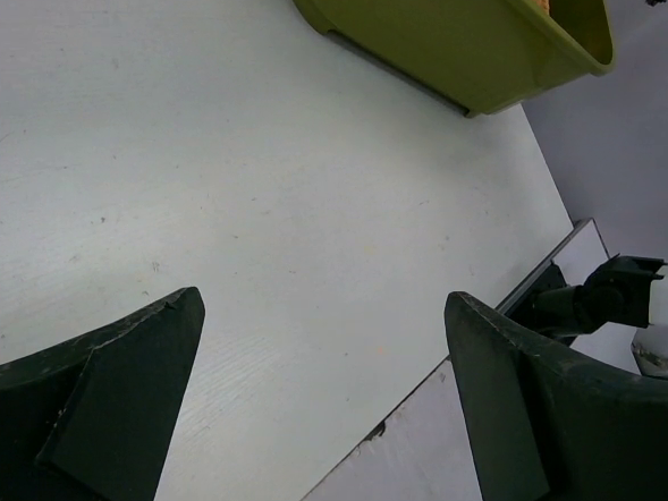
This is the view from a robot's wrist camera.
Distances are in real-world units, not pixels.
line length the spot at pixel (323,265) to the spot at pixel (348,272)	0.029 m
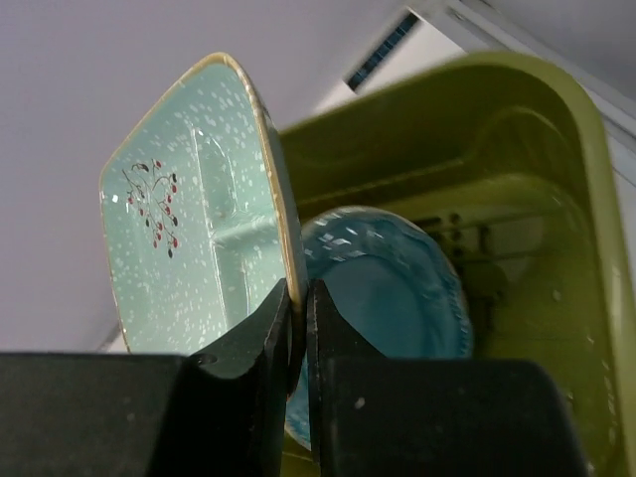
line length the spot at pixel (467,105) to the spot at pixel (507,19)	0.257 m
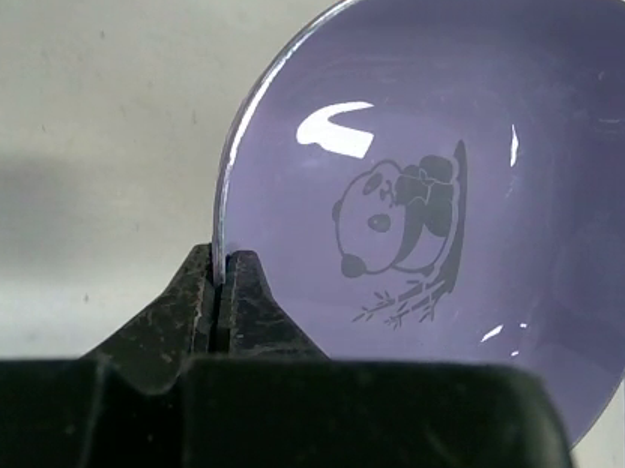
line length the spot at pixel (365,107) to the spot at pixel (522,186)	0.067 m
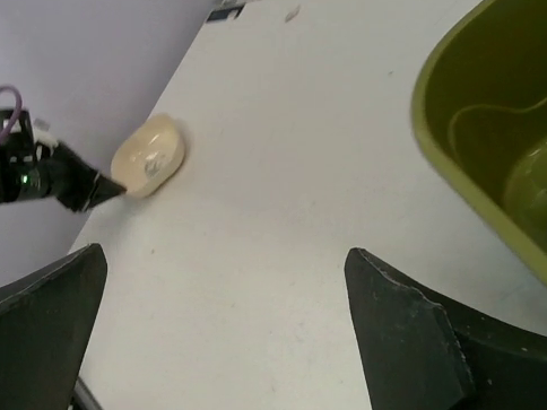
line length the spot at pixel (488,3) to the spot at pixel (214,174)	0.440 m
